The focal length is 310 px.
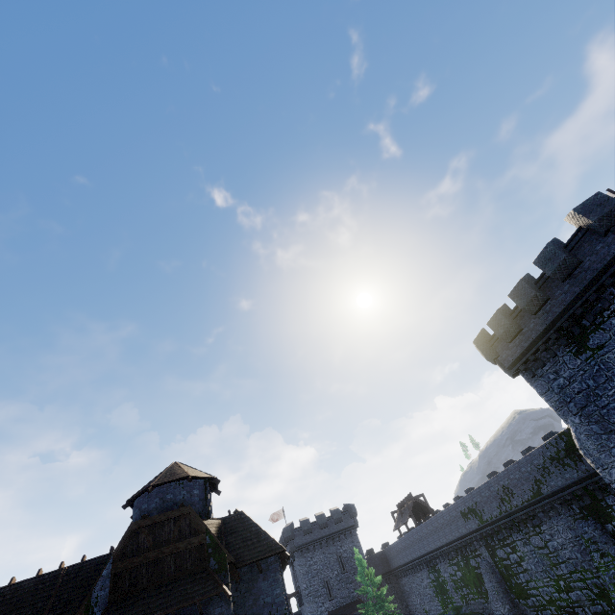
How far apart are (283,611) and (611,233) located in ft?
84.7

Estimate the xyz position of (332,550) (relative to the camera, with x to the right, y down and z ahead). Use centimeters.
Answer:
(362, 3588, 4547)

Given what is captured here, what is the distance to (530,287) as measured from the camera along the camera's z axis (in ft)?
58.6

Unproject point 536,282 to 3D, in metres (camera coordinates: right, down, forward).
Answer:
(13.43, -1.49, 18.02)

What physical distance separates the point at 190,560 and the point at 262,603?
5.12m

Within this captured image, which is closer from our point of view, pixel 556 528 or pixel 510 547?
pixel 556 528

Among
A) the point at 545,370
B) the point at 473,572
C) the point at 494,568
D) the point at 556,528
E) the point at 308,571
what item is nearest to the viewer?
the point at 545,370

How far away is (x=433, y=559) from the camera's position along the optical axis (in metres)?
36.4

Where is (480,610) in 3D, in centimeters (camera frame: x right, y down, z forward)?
(1710, 2989, 3031)

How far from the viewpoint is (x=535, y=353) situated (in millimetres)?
18906

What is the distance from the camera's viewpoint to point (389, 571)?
46438 mm

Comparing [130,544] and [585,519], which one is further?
[585,519]

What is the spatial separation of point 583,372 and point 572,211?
8575mm

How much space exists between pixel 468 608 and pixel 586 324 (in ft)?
113

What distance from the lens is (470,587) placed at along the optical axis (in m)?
31.3

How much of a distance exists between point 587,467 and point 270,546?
2047 centimetres

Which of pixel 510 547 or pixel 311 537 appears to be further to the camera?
pixel 311 537

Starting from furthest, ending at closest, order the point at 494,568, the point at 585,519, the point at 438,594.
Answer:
1. the point at 438,594
2. the point at 494,568
3. the point at 585,519

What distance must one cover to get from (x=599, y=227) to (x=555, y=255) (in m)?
2.17

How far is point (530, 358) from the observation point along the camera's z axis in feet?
62.3

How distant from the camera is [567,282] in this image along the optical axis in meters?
16.5

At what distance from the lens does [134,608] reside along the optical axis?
14.1 metres

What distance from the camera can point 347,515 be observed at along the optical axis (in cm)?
4853
